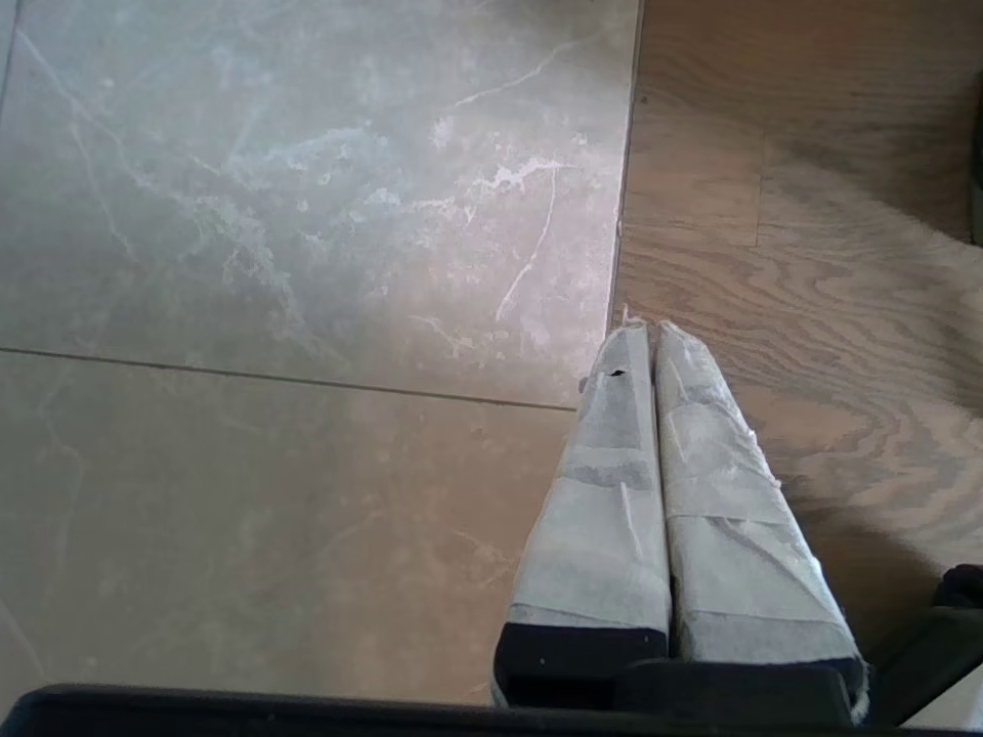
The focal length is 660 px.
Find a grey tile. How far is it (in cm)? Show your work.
Pixel: (305, 187)
Edge pixels: (0, 142), (617, 204)
Span in pixels = √((617 - 0)² + (204 - 142)²) = 620 px
Actual span ≈ 60.3 cm
Distance = focal length · actual span / span in pixels = 660 · 60.3 / 620 = 64.2 cm
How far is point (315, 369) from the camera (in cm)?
61.8
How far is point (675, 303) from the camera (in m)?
0.620
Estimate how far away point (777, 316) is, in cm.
61.9
